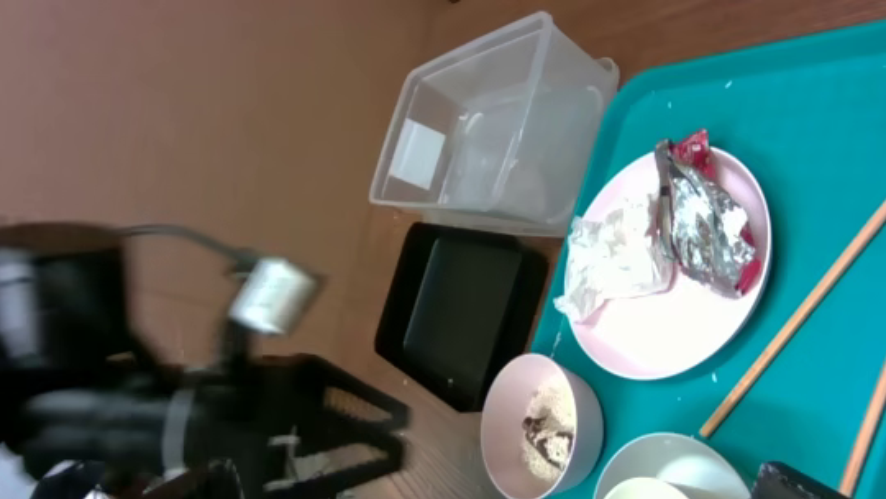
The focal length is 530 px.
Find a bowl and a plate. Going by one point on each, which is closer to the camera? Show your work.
Bowl: at (534, 371), depth ≈ 47.8 cm
Plate: at (650, 335), depth ≈ 41.3 cm
Comparison: 41.3 < 47.8
Closer to the camera: plate
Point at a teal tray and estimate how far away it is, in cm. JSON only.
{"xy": [829, 105], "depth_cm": 35.0}
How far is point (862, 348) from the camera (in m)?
0.301
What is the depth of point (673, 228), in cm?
36.0
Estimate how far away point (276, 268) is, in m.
0.282
